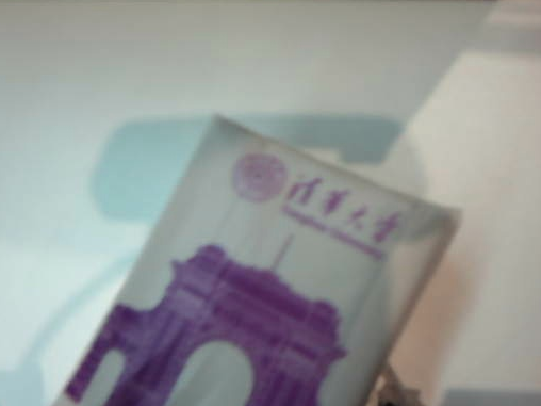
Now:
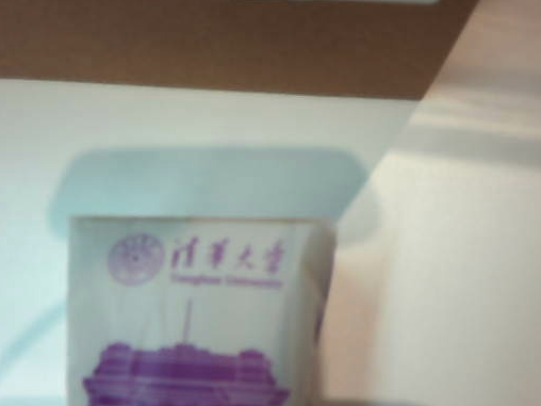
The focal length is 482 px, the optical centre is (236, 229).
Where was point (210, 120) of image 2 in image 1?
[273, 35]
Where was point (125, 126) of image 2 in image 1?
[189, 43]
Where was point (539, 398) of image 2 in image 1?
out of view
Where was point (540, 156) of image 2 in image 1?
out of view
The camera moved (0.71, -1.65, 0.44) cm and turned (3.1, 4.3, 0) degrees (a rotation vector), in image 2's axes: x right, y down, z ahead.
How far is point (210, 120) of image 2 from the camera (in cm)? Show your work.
In image 1: (273, 35)
Lens distortion: small
Corrected for the turn = (273, 35) rotated by (-3.1, -4.3, 0) degrees = (236, 65)
Disparity in y = 65 - 120 = -55 px
Pixels from centre = 65 - 229 = -164 px
Depth = (focal length × move down - pixels from centre × move ahead) / disparity = (482 × (-1.65) - (-164) × 0.44) / (-55) = (-795.3 - (-72.16)) / (-55) = -723.14 / (-55) = 13.1 cm
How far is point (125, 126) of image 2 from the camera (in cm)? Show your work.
In image 1: (189, 43)
Lens distortion: small
Corrected for the turn = (189, 43) rotated by (-3.1, -4.3, 0) degrees = (153, 71)
Disparity in y = 71 - 126 = -55 px
Pixels from centre = 71 - 229 = -158 px
Depth = (focal length × move down - pixels from centre × move ahead) / disparity = (482 × (-1.65) - (-158) × 0.44) / (-55) = (-795.3 - (-69.52)) / (-55) = -725.78 / (-55) = 13.2 cm
